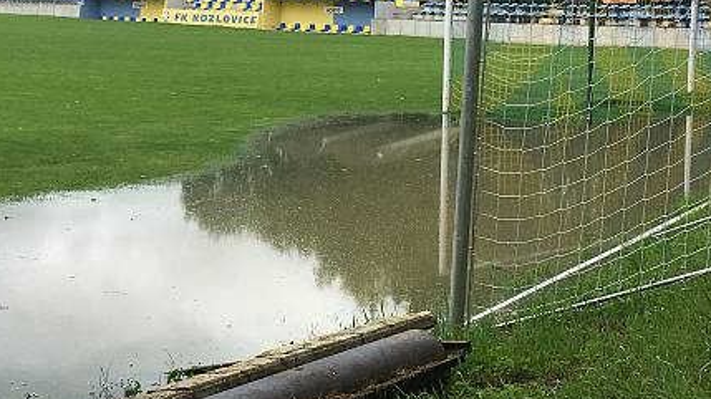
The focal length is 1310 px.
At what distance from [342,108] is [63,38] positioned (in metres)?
20.4

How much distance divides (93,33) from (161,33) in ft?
9.35

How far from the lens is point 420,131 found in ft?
54.3

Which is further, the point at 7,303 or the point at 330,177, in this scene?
the point at 330,177

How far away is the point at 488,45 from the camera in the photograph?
6.71 metres

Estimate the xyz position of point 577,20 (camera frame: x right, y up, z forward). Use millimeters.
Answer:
(3417, 2758, 20309)

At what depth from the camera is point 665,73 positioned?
57.9ft

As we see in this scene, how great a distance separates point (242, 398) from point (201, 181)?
7168 mm

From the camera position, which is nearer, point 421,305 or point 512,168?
point 421,305

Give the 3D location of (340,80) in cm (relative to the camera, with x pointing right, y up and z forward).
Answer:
(-29, 227, 2490)

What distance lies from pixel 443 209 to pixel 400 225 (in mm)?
842

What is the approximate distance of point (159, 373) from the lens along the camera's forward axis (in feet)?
20.0

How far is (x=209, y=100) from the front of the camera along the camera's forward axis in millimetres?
20074

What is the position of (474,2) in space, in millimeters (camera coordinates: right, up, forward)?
(558, 924, 6153)

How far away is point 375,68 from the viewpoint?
28.3 meters

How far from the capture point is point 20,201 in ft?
34.7

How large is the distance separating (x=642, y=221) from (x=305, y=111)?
10017 millimetres

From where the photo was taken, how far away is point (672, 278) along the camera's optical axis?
6551 millimetres

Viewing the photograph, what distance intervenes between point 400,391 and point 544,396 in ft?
2.01

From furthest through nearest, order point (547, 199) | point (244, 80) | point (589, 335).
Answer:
1. point (244, 80)
2. point (547, 199)
3. point (589, 335)

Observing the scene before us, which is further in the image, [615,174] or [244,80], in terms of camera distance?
[244,80]

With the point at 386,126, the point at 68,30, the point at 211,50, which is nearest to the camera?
the point at 386,126

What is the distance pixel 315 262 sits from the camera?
8549 millimetres
